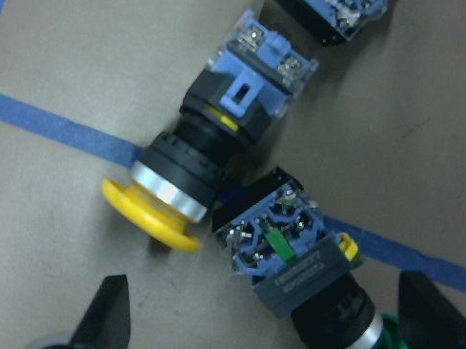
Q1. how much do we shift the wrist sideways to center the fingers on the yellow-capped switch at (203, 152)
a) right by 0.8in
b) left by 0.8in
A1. b) left by 0.8in

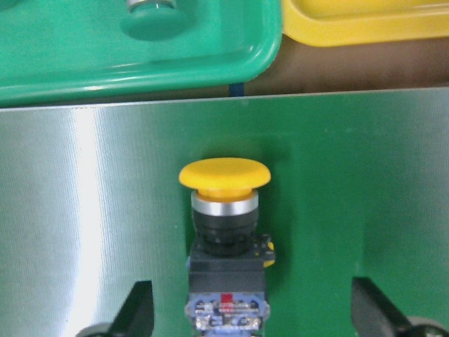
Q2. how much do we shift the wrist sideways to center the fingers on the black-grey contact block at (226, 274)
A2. Left by 0.5in.

